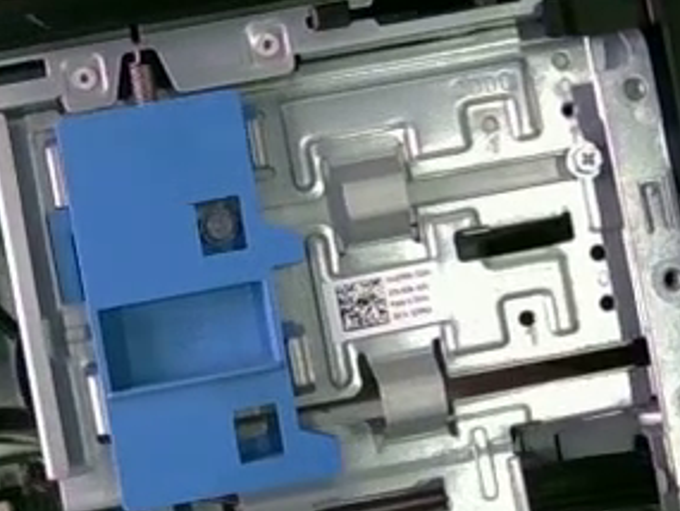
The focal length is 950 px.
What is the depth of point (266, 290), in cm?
19.3
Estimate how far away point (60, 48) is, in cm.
19.6
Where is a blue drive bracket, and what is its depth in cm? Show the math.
Pixel: (180, 256)
Opposite edges: (152, 103), (222, 496)
Size in pixels = sqrt((222 - 152)^2 + (496 - 103)^2) = 399 px
True size ≈ 8.1 cm
Distance = focal length * true size / size in pixels = 950 * 8.1 / 399 = 19.3 cm
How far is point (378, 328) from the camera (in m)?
0.201
